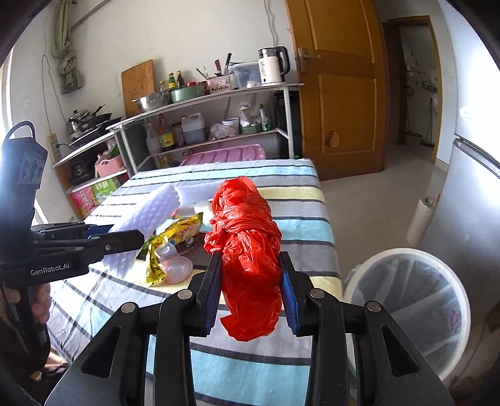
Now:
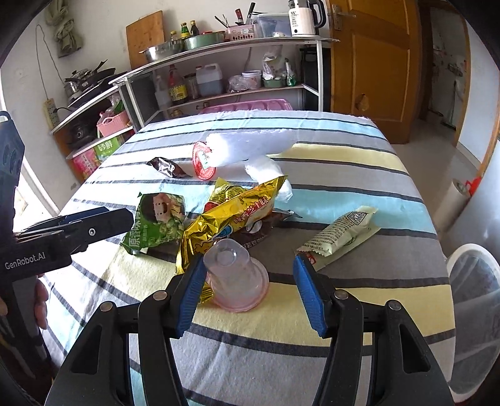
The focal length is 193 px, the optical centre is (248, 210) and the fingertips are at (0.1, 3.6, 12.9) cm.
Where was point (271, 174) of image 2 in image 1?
[205, 212]
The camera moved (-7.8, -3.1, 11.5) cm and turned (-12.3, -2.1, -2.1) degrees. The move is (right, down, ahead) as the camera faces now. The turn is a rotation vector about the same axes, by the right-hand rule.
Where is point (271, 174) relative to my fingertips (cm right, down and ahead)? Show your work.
Match in image 1: (205, 212)
Lens distortion: small
Without the rotation = (205, 212) rotated by (12.3, 2.1, 2.1) degrees = (212, 169)
Disparity in x = 212 - 271 = -59 px
Pixels from centre = 212 - 248 = -36 px
Depth = (focal length * move right - pixels from centre * move ahead) / disparity = (193 * (-7.8) - (-36) * 11.5) / (-59) = (-1505.4 - (-414)) / (-59) = -1091.4 / (-59) = 18.5 cm
Right of the camera = (x - centre x) * depth / focal length = (271 - 248) * 18.5 / 193 = 2.2 cm
Down from the camera = (y - centre y) * depth / focal length = (174 - 210) * 18.5 / 193 = -3.5 cm
Offset = (right, down, depth) - fingertips = (2.2, -3.5, 18.5) - (0.1, 3.6, 12.9) = (2.1, -7.1, 5.6) cm
Between the fingers? no
